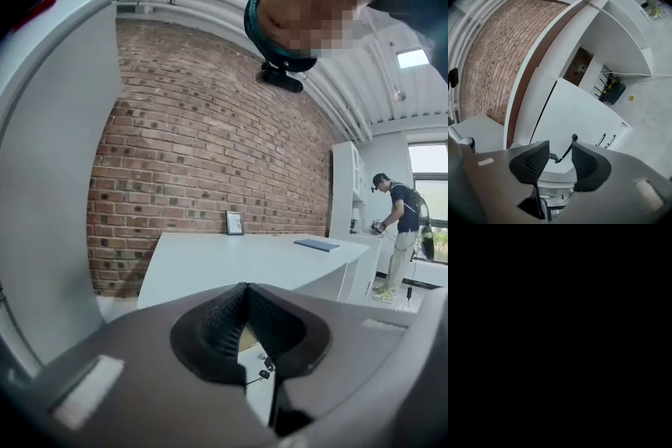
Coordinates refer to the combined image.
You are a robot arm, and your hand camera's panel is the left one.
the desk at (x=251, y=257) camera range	421 mm
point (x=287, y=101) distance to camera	910 mm
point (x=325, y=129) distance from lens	1203 mm
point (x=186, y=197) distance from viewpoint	720 mm
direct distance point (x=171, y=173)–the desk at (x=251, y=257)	583 mm
